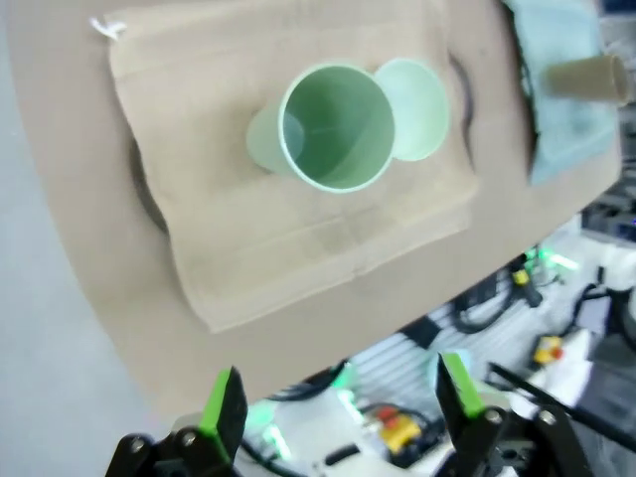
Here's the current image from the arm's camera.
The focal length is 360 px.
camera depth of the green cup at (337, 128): 31.2 cm
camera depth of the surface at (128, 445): 8.3 cm
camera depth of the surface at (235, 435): 11.0 cm
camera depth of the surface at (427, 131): 40.4 cm
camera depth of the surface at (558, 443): 7.0 cm
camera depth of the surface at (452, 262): 51.8 cm
